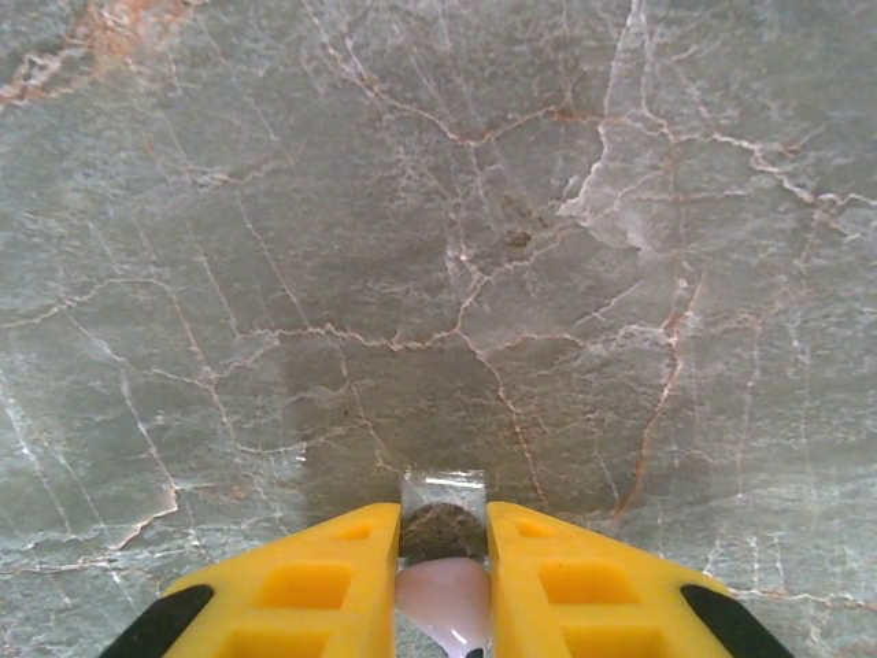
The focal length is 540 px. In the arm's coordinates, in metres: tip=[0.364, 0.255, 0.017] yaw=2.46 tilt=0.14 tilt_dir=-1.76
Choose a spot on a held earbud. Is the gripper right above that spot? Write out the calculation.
Held earbud: at (441, 596)
Spot straight below the gripper: (446, 526)
Error right in the image ≈ -0.001 m
Error up in the image ≈ -0.006 m
Image right, in the arm's axes = (cos(yaw), sin(yaw)) = (cos(2.46), sin(2.46)) = (-0.777, 0.630)
Image up, in the arm's axes = (-sin(yaw), cos(yaw)) = (-0.630, -0.777)
Move = error right × image right + error up × image up = -0.001 × (-0.777, 0.630) + (-0.006) × (-0.630, -0.777) = (0.005, 0.004) m
Target = tip + move = (0.364, 0.255) + (0.005, 0.004) = (0.369, 0.259) m
Distance to move = √(0.005² + 0.004²) = 0.006 m
Lined up (within 0.02 m)? 0.006 < 0.02, so yes
